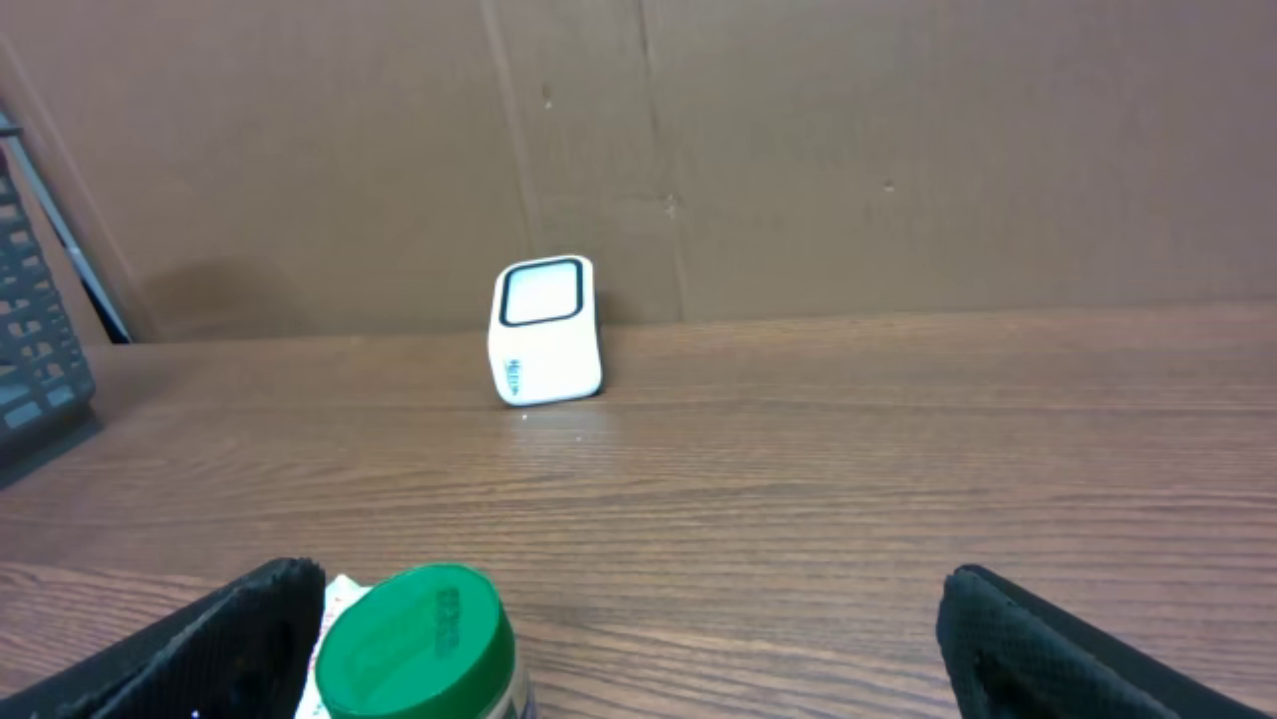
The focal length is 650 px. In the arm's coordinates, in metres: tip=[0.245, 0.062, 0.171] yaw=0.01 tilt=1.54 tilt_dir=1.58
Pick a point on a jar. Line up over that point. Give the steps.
Jar: at (420, 652)
Going straight down, the gripper lands: below the picture
Offset right in the picture ~ -0.089 m
Offset up in the picture ~ 0.082 m
Picture right, in the arm's axes = (cos(yaw), sin(yaw)) = (cos(0.01), sin(0.01)) = (1.000, 0.010)
Picture up, in the arm's axes = (-sin(yaw), cos(yaw)) = (-0.010, 1.000)
Move = offset right * picture right + offset up * picture up = -0.089 * (1.000, 0.010) + 0.082 * (-0.010, 1.000) = (-0.090, 0.081) m
Goal = tip + move = (0.245, 0.062) + (-0.090, 0.081) = (0.155, 0.143) m
Length of the move = sqrt((-0.090)**2 + 0.081**2) = 0.121 m
Lined up before the move (within 0.02 m)? 0.121 >= 0.02, so no
